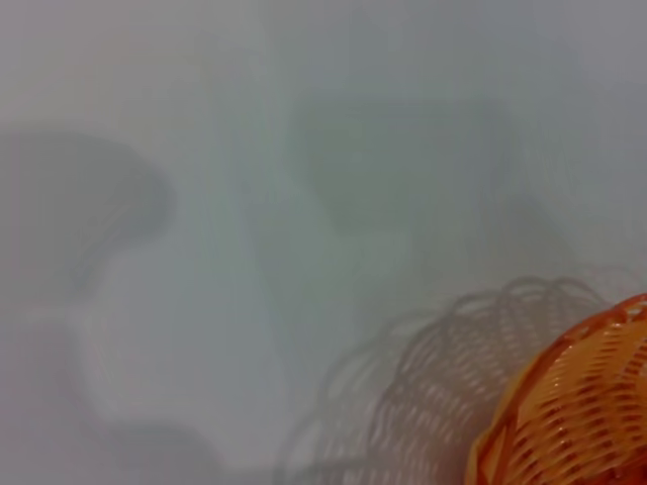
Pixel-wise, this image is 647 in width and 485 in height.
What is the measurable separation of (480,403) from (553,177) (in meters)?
0.115

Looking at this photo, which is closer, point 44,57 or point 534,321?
point 44,57

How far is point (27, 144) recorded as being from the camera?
0.581ft

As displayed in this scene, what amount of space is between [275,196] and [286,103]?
0.036 metres

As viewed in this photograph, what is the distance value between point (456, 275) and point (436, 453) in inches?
2.68

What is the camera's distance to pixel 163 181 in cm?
19.4

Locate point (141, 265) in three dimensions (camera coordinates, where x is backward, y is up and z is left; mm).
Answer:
(-185, -6, 53)

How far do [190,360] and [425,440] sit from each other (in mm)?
91

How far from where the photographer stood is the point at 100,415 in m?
0.171

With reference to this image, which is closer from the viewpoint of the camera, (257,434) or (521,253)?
(257,434)

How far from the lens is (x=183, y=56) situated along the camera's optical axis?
20.8cm

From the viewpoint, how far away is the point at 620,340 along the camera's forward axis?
232 mm

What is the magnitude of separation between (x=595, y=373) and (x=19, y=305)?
8.01 inches

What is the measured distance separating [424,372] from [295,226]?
2.84 inches

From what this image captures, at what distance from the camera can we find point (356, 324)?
0.217 metres

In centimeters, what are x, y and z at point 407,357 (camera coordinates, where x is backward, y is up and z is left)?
(-22.5, -4.1, -3.3)

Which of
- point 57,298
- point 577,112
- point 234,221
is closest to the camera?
point 57,298

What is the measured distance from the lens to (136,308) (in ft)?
0.596

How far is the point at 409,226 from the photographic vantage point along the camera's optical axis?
0.786 ft

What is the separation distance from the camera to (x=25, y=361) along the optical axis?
165 millimetres

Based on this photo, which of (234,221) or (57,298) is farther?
(234,221)

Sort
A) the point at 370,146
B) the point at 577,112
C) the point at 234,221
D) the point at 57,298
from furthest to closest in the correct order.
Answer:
the point at 577,112
the point at 370,146
the point at 234,221
the point at 57,298

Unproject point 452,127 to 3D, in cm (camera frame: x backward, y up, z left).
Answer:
(-26.2, 5.0, -5.8)
